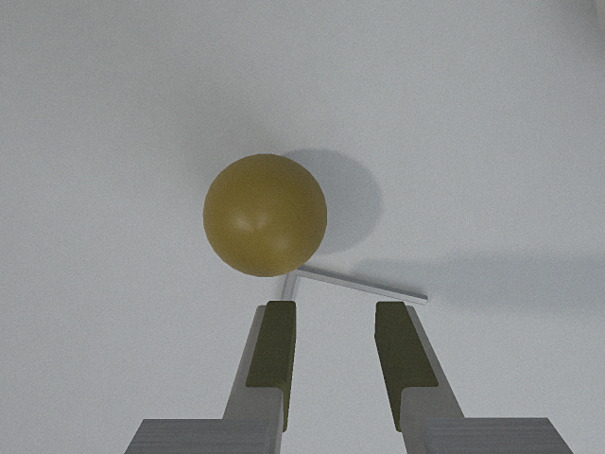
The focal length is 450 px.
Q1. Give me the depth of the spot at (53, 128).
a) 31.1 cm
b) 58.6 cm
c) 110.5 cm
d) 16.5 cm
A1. d

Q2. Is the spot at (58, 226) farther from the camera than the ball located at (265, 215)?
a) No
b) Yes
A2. b

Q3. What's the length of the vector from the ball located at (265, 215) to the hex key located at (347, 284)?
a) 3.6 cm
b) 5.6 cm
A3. b

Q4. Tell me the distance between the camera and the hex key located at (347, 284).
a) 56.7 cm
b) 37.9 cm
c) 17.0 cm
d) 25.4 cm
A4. c

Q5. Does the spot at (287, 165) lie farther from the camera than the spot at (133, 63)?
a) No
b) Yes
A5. a

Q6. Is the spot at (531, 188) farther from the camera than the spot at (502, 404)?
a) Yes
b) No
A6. b

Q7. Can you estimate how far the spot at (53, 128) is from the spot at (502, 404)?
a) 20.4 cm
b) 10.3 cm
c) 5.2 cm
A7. a

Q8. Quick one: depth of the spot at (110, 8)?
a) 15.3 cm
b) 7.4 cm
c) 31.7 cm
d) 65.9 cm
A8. a

